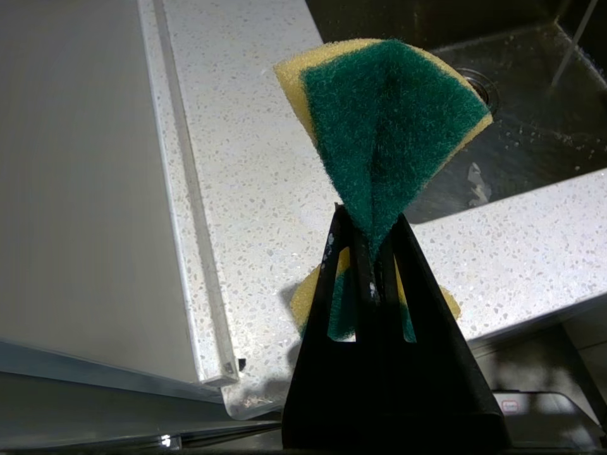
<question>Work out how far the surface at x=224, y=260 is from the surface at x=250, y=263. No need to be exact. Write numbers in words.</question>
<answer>two centimetres</answer>
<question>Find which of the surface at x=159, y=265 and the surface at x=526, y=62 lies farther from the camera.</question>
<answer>the surface at x=526, y=62</answer>
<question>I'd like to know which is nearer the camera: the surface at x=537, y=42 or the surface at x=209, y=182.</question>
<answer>the surface at x=209, y=182</answer>
